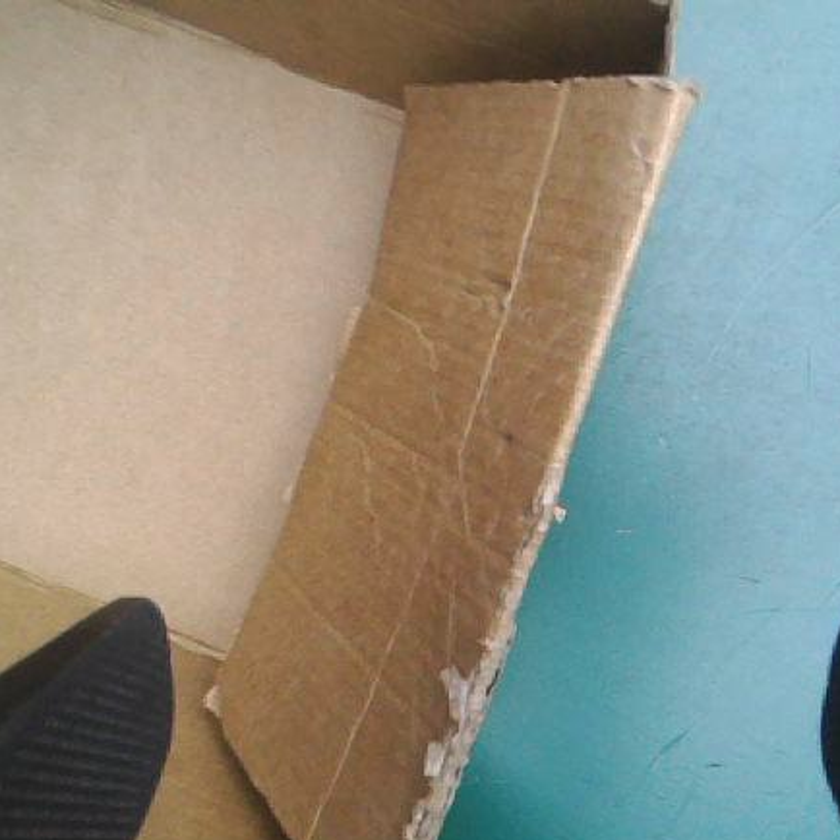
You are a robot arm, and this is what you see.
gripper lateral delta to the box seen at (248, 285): 7.4 cm to the left
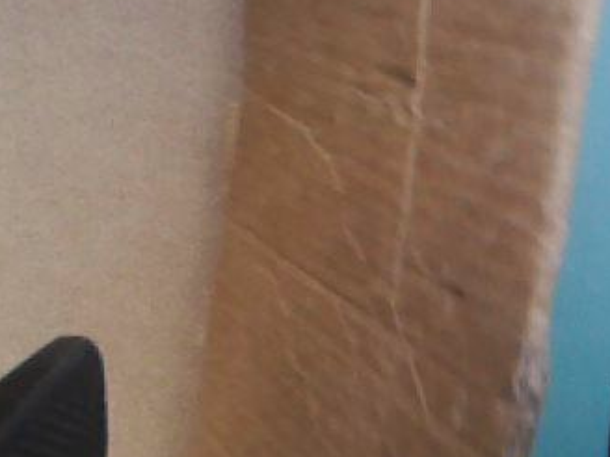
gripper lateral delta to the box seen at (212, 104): 3.7 cm to the left
